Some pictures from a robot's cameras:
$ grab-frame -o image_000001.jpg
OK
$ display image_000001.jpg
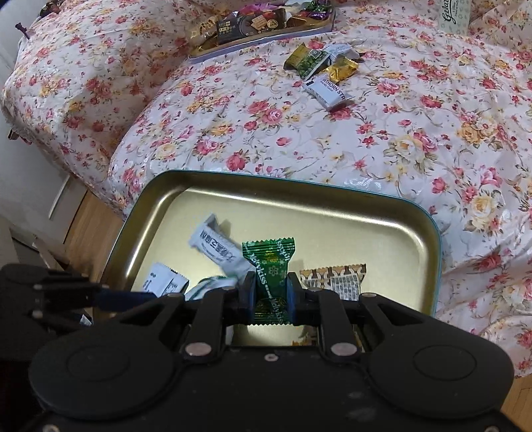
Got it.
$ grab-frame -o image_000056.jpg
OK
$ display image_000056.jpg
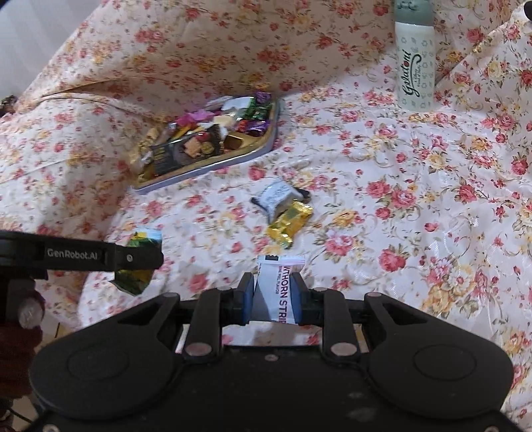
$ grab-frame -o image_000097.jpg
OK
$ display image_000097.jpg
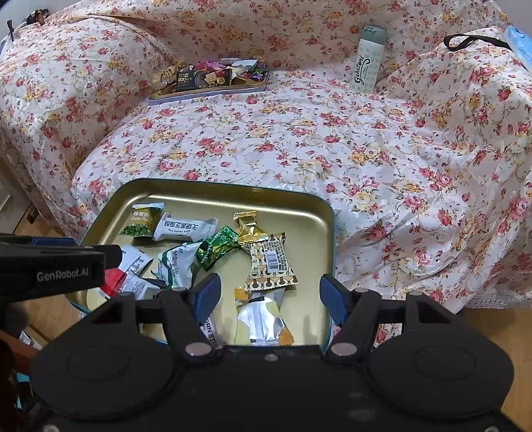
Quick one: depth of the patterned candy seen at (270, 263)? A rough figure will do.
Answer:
25 cm.
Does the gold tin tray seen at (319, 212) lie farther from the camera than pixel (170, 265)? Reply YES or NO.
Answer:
YES.
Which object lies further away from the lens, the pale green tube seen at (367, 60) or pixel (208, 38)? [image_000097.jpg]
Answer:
Pixel (208, 38).
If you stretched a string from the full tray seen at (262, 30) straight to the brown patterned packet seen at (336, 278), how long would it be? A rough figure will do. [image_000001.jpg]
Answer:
43 cm.
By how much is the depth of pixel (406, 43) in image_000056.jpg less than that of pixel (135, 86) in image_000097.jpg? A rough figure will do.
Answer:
28 cm.
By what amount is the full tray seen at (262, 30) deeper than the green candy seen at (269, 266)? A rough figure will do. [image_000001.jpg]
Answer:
22 cm.
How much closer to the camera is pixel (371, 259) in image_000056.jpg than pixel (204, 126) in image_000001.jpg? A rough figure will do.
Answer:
9 cm.
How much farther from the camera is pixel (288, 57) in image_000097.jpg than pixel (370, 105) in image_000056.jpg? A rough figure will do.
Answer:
22 cm.
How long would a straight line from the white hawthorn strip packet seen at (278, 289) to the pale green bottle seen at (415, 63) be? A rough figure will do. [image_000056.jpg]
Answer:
37 cm.
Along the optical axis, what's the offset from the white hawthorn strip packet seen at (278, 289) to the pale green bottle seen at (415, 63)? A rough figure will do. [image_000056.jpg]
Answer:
14 cm.
